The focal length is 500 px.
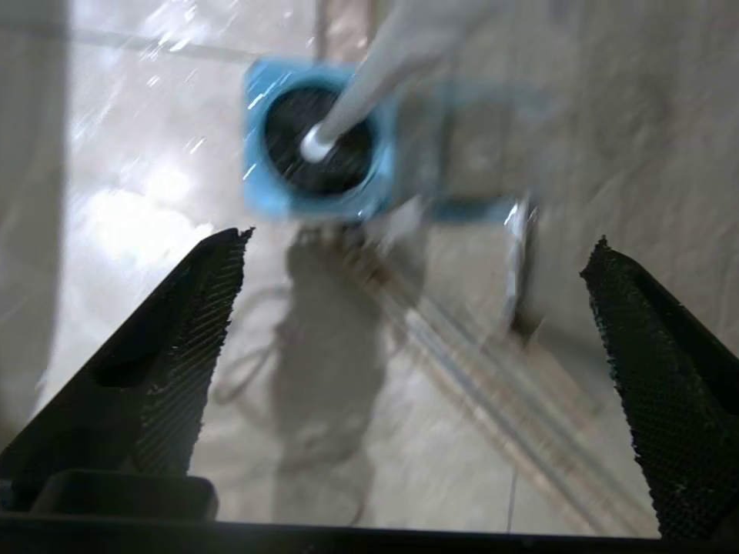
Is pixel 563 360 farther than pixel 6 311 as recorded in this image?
Yes

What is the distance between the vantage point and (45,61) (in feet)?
1.414

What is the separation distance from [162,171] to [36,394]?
23.8 centimetres

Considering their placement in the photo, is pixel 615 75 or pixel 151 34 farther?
pixel 615 75

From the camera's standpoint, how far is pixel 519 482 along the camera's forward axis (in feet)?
1.956

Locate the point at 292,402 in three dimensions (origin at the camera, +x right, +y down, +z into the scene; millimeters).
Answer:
(-83, 136, 535)

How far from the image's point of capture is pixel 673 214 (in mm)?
616

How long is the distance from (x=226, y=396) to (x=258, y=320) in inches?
3.39

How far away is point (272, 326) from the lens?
524mm

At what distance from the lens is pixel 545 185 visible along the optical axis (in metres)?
0.572

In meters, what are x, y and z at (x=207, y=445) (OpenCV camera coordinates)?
(-0.169, 0.177, 0.517)

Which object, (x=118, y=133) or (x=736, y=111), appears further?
(x=736, y=111)

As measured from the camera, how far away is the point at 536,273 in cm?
58.4

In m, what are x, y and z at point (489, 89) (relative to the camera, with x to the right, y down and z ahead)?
(0.131, -0.205, 0.542)

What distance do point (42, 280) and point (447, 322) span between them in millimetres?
409

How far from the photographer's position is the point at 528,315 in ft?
1.921

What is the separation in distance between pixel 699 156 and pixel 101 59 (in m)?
0.677

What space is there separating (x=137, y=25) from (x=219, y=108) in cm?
9.8

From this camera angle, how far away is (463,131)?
0.543 m

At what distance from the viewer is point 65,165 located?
445 millimetres

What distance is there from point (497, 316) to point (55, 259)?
460 mm
